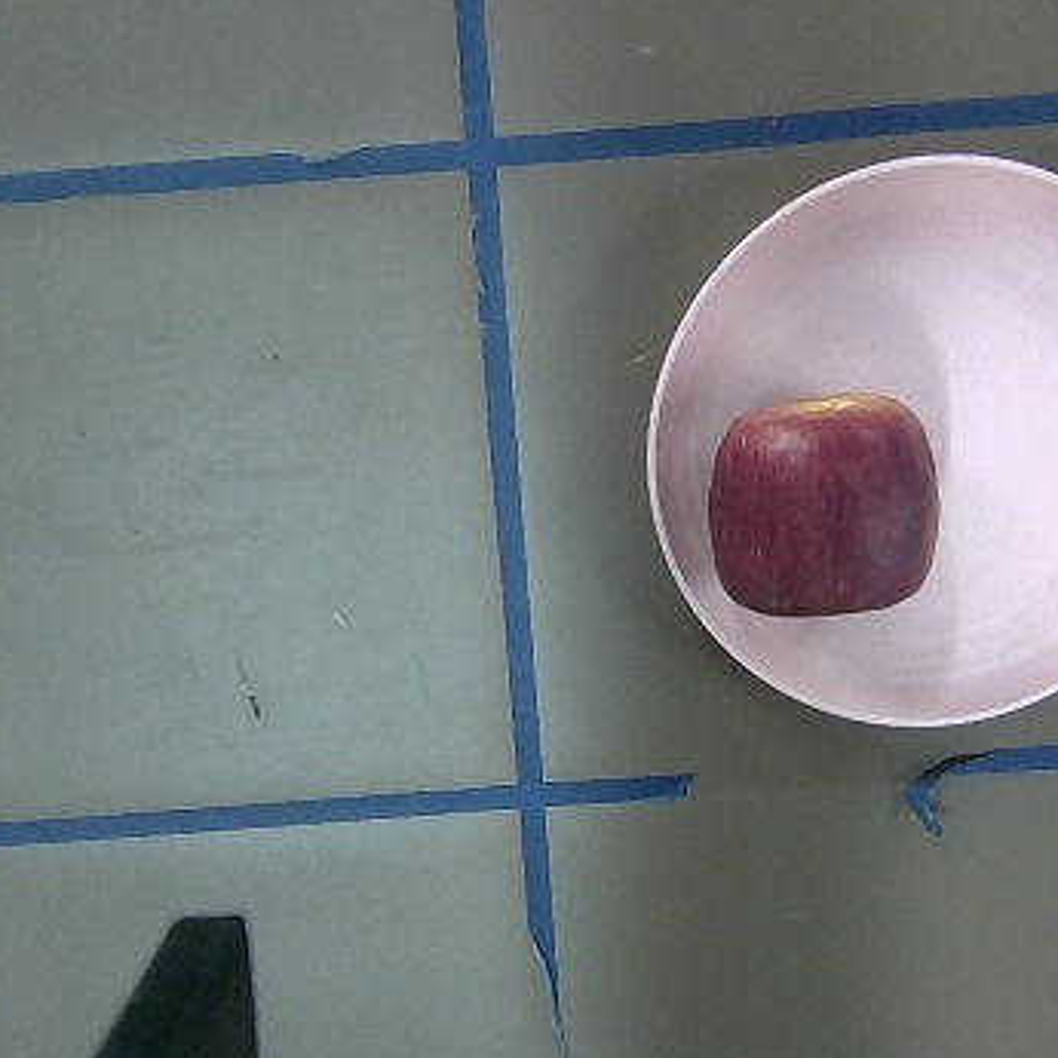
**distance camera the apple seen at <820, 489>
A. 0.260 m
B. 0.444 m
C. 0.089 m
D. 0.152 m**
B

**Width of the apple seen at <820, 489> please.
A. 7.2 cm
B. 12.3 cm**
A

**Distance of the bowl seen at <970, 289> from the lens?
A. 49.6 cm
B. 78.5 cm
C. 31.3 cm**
A

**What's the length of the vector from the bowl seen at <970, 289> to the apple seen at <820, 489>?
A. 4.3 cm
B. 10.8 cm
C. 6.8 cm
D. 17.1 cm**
B

